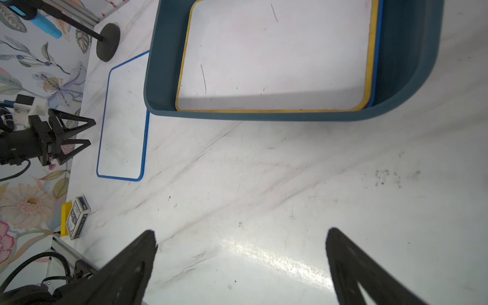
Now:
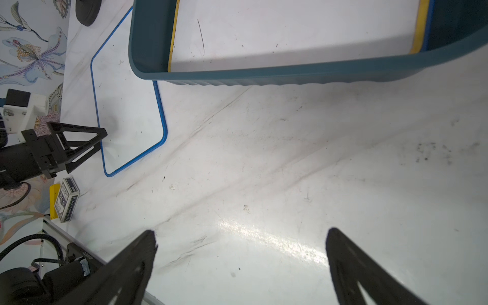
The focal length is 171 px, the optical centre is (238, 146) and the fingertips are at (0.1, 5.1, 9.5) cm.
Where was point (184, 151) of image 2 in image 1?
[188, 174]
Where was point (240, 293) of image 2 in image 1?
out of view
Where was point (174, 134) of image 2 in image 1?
[180, 158]
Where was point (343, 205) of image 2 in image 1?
[321, 222]
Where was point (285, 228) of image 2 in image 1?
[274, 242]
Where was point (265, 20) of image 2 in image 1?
[254, 69]
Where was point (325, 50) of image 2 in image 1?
[301, 95]
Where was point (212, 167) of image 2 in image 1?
[211, 188]
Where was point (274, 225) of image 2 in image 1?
[265, 240]
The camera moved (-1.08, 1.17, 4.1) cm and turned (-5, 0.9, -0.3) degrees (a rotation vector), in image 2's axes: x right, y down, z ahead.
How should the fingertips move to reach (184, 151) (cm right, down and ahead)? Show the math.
Same point in image 1: (188, 174)
Lens distortion: small
With the camera's turn undone = (188, 174) rotated by (5, -0.9, 0.3) degrees = (185, 159)
Shift in y = 159 - 151 = 8 px, too small to triangulate
Depth by eye ≈ 28.1 cm
Right of the camera = (x - centre x) · depth / focal length = (184 - 238) · 28.1 / 171 = -8.9 cm
Down from the camera = (y - centre y) · depth / focal length = (151 - 146) · 28.1 / 171 = 0.8 cm
From the fingertips = (right, down, depth) - fingertips = (-8.9, 0.8, 28.1) - (0.1, 5.1, 9.5) = (-9.0, -4.3, 18.6) cm
Between the fingers? no
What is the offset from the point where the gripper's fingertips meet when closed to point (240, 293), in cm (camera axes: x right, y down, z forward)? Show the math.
Same point in image 1: out of view, so can't triangulate
Depth by eye ≈ 22.1 cm
Right of the camera ≈ 0.3 cm
Down from the camera ≈ 17.7 cm
From the fingertips = (right, down, depth) - fingertips = (0.3, 17.7, 22.1) - (0.1, 5.1, 9.5) = (0.2, 12.6, 12.6) cm
Between the fingers? no
